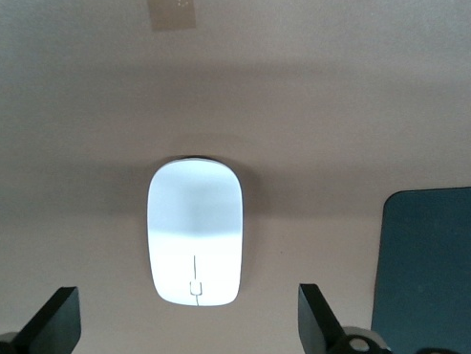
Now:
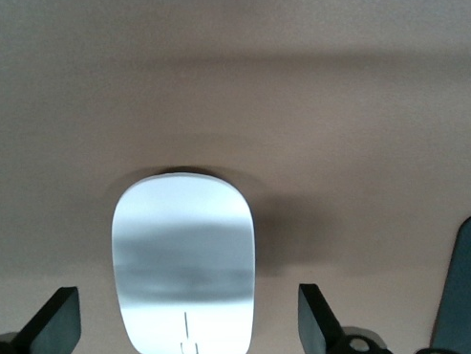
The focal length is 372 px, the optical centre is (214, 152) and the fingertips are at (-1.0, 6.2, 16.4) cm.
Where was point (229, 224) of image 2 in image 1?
[226, 195]
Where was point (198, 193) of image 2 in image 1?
[206, 172]
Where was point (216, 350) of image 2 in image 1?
[214, 291]
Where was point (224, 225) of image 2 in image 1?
[223, 195]
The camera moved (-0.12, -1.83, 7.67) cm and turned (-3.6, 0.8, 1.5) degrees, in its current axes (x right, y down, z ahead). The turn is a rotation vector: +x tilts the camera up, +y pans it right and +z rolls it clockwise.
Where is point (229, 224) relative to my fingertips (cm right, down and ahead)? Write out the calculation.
Match in image 1: (226, 195)
Lens distortion: small
Corrected for the turn = (226, 195) rotated by (3.6, -0.8, -1.5) degrees = (222, 171)
Parallax in y = 171 - 224 = -53 px
Pixels from centre = 171 - 152 = 19 px
Depth = (focal length · move down - pixels from centre · move ahead) / parallax = (372 · (-1.83) - 19 · 7.67) / (-53) = (-680.76 - 145.73) / (-53) = -826.49 / (-53) = 15.6 cm
Right of the camera = (x - centre x) · depth / focal length = (229 - 214) · 15.6 / 372 = 0.6 cm
Down from the camera = (y - centre y) · depth / focal length = (224 - 152) · 15.6 / 372 = 3.0 cm
Offset = (right, down, depth) - fingertips = (0.6, 3.0, 15.6) - (-1.0, 6.2, 16.4) = (1.6, -3.2, -0.8) cm
Between the fingers? no
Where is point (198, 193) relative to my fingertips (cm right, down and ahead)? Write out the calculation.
Match in image 1: (206, 172)
Lens distortion: small
Corrected for the turn = (206, 172) rotated by (3.6, -0.8, -1.5) degrees = (201, 149)
Parallax in y = 149 - 193 = -44 px
Pixels from centre = 149 - 152 = -3 px
Depth = (focal length · move down - pixels from centre · move ahead) / parallax = (372 · (-1.83) - (-3) · 7.67) / (-44) = (-680.76 - (-23.01)) / (-44) = -657.75 / (-44) = 14.9 cm
Right of the camera = (x - centre x) · depth / focal length = (198 - 214) · 14.9 / 372 = -0.6 cm
Down from the camera = (y - centre y) · depth / focal length = (193 - 152) · 14.9 / 372 = 1.6 cm
Offset = (right, down, depth) - fingertips = (-0.6, 1.6, 14.9) - (-1.0, 6.2, 16.4) = (0.4, -4.6, -1.5) cm
Between the fingers? no
